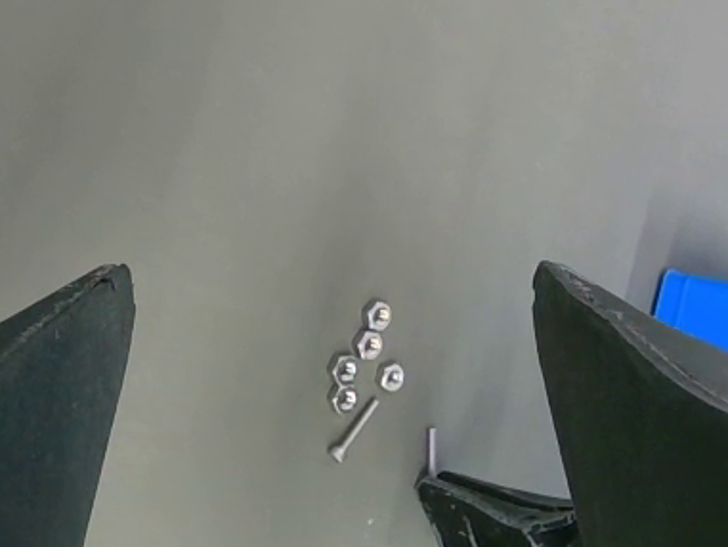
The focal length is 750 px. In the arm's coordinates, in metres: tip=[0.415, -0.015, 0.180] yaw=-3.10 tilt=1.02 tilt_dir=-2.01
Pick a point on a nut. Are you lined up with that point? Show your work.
Nut: pixel (367, 347)
Going straight down, the gripper lands at: (79, 232)
Error right in the image ≈ 0.140 m
Error up in the image ≈ -0.063 m
Image right, in the arm's axes = (cos(yaw), sin(yaw)) = (cos(-3.10), sin(-3.10)) = (-0.999, -0.042)
Image up, in the arm's axes = (-sin(yaw), cos(yaw)) = (0.042, -0.999)
Move = error right × image right + error up × image up = 0.140 × (-0.999, -0.042) + (-0.063) × (0.042, -0.999) = (-0.143, 0.057) m
New position = tip + move = (0.415, -0.015) + (-0.143, 0.057) = (0.272, 0.042) m
Length of the move = √((-0.143)² + 0.057²) = 0.154 m
Lined up (within 0.02 m)? 0.154 ≥ 0.02, so no
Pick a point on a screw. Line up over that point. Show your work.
Screw: pixel (339, 450)
Going straight down, the gripper lands at: (79, 232)
Error right in the image ≈ 0.124 m
Error up in the image ≈ -0.110 m
Image right, in the arm's axes = (cos(yaw), sin(yaw)) = (cos(-3.10), sin(-3.10)) = (-0.999, -0.042)
Image up, in the arm's axes = (-sin(yaw), cos(yaw)) = (0.042, -0.999)
Move = error right × image right + error up × image up = 0.124 × (-0.999, -0.042) + (-0.110) × (0.042, -0.999) = (-0.128, 0.105) m
New position = tip + move = (0.415, -0.015) + (-0.128, 0.105) = (0.287, 0.090) m
Length of the move = √((-0.128)² + 0.105²) = 0.166 m
Lined up before moving (within 0.02 m)? 0.166 ≥ 0.02, so no
